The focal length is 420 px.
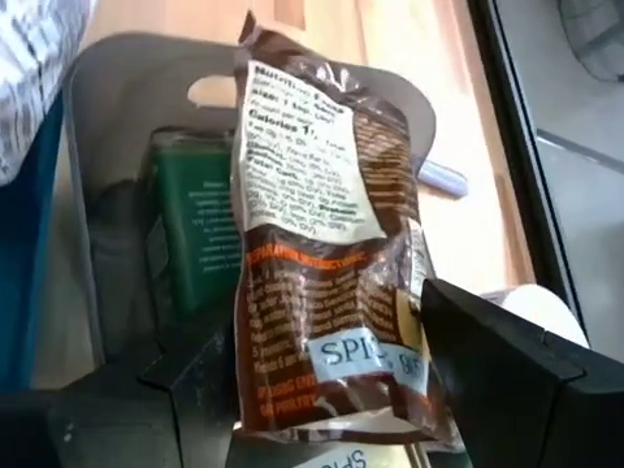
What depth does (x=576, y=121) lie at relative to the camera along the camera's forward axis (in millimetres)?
2443

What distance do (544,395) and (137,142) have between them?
6.00 inches

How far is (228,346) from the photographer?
82 mm

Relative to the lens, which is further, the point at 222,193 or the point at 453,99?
the point at 453,99

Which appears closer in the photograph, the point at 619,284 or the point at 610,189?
the point at 619,284

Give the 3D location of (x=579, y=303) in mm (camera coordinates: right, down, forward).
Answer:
(194, 50, 307)

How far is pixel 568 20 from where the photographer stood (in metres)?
2.797

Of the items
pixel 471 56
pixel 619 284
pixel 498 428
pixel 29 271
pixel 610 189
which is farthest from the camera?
pixel 610 189

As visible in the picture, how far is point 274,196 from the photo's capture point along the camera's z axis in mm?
104

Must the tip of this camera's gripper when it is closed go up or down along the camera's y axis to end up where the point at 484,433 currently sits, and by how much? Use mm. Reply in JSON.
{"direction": "down", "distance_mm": 19}

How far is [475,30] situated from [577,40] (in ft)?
9.945

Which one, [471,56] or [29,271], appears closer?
[29,271]

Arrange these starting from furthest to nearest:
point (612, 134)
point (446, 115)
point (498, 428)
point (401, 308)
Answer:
point (612, 134)
point (446, 115)
point (401, 308)
point (498, 428)

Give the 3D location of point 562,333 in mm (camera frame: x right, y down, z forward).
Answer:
(73, 29, 124)

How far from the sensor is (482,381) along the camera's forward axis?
0.078 m

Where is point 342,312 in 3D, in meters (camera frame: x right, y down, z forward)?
(0.007, 0.017, 0.092)

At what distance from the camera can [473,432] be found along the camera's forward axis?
0.269 ft

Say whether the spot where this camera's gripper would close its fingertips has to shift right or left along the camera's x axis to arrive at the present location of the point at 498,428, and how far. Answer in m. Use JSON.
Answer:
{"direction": "right", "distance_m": 0.023}

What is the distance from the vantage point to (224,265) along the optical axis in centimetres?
14.5

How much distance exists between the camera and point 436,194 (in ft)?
0.946

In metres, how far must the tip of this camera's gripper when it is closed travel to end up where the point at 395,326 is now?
0.017

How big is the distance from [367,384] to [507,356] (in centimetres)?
2.8

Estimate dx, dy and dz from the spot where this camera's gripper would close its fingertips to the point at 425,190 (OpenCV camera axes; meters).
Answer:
(0.067, -0.048, 0.174)

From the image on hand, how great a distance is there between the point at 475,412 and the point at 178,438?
55mm

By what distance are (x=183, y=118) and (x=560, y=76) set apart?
2.978 meters

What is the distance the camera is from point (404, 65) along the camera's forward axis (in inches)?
12.51

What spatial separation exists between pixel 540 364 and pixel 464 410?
27mm
